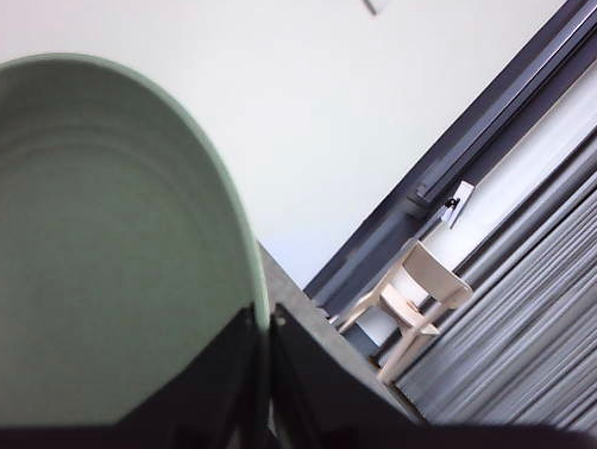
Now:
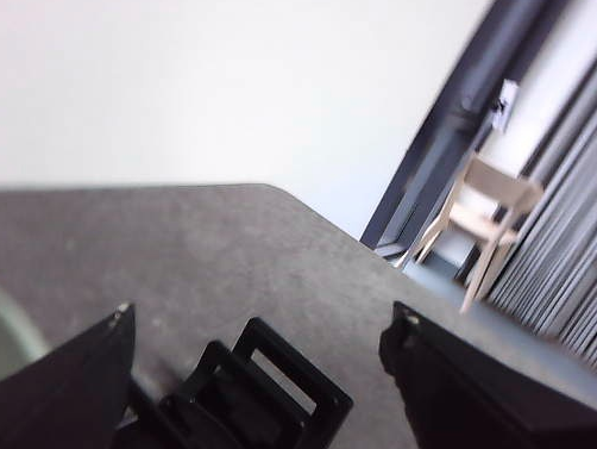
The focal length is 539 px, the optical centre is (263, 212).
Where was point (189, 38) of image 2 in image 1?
[195, 50]
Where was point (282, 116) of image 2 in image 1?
[260, 152]
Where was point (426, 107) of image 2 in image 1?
[391, 184]
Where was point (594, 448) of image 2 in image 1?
on the gripper
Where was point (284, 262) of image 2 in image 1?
hidden
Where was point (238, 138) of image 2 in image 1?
hidden
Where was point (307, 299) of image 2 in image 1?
hidden
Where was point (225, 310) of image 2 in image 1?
hidden
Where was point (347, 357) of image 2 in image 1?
hidden
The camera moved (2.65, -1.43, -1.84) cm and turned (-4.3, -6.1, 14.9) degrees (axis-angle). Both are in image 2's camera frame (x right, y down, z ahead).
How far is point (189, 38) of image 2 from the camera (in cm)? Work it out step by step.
Same point in image 1: (195, 50)
Lens distortion: small
Corrected for the turn = (195, 50) rotated by (4.3, 6.1, -14.9) degrees = (206, 23)
Disparity in x = 206 - 189 = 17 px
Pixels from centre = 206 - 263 = -57 px
Depth = (focal length * move right - pixels from centre * move ahead) / disparity = (539 * 2.65 - (-57) * (-1.84)) / 17 = (1428.35 - 104.88) / 17 = 1323.47 / 17 = 77.9 cm
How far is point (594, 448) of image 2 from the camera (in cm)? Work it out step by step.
Same point in image 1: it moves with the camera, so can't triangulate
Estimated depth ~ 6.3 cm
